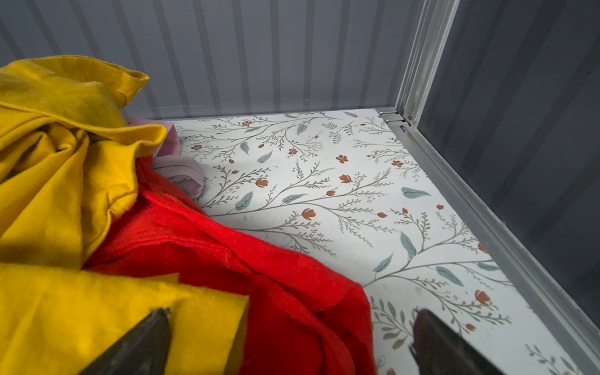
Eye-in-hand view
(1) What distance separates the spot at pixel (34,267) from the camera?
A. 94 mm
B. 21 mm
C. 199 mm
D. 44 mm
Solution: A
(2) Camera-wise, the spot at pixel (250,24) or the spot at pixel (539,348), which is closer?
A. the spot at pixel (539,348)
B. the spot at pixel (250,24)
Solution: A
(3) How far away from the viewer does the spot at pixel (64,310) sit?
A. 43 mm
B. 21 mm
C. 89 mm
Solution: C
